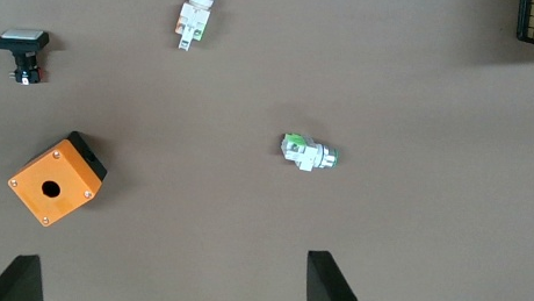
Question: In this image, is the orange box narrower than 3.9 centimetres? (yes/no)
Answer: no

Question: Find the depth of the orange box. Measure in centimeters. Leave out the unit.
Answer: 51.4

